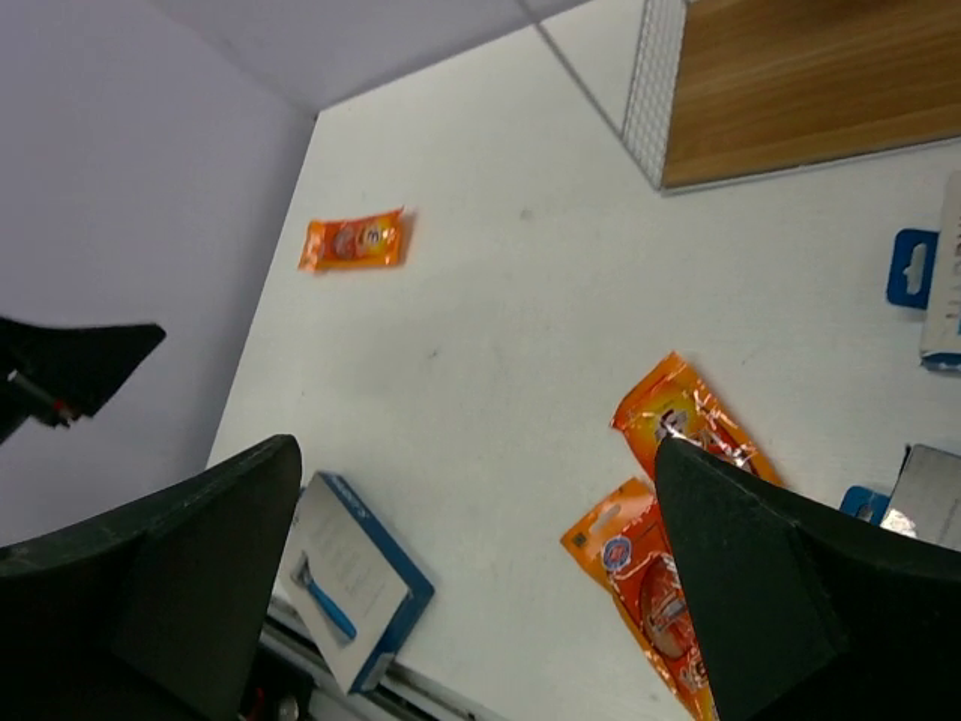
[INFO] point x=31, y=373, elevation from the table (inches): 12
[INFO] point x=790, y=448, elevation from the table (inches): 0
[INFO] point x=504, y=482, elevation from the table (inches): 0
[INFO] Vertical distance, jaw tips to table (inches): 12
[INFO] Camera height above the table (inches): 17
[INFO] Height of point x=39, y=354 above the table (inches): 12
